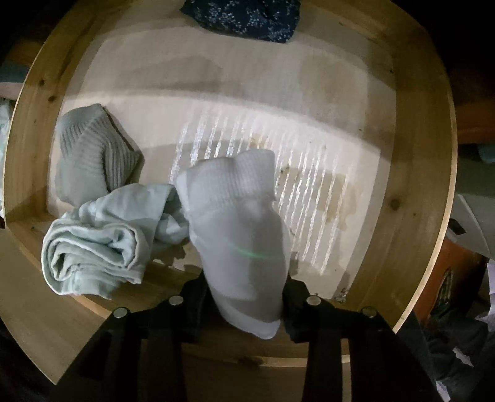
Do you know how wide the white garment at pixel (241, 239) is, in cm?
About 4.4 cm

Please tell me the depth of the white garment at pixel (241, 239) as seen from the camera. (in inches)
About 3.3 in

